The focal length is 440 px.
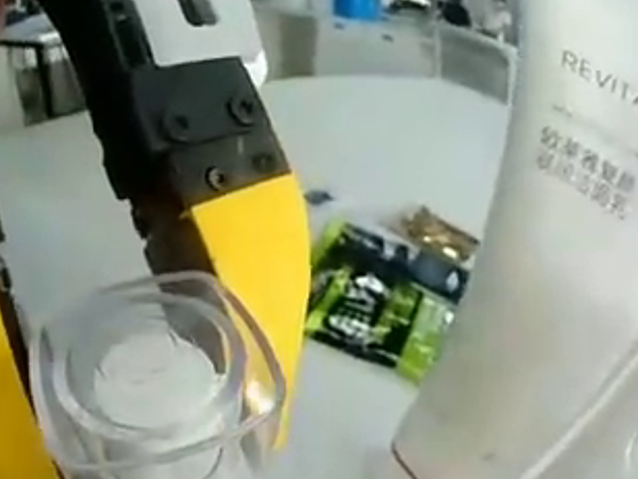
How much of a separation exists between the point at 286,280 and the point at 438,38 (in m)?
2.187

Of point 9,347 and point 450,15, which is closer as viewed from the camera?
point 9,347

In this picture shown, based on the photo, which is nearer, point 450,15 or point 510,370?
point 510,370

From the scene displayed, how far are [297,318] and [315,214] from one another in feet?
0.874

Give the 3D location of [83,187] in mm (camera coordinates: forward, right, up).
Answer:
(332, -192, 51)

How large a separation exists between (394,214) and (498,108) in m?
0.750

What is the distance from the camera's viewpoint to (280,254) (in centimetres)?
7.1

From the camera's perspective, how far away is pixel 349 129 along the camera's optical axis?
0.539 meters

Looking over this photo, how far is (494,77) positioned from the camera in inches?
69.21

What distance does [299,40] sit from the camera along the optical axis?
10.542ft

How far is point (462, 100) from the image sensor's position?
2.976 ft

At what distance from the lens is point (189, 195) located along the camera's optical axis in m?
0.062

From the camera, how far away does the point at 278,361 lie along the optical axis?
0.227 ft

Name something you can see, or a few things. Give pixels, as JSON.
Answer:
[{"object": "clear-capped bottle", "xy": [152, 405]}]

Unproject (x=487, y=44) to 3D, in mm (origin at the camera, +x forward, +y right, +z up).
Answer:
(1699, 785, 861)

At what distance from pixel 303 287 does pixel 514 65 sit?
1.934m

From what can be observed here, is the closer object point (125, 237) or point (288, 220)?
point (288, 220)

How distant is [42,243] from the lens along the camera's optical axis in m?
0.258
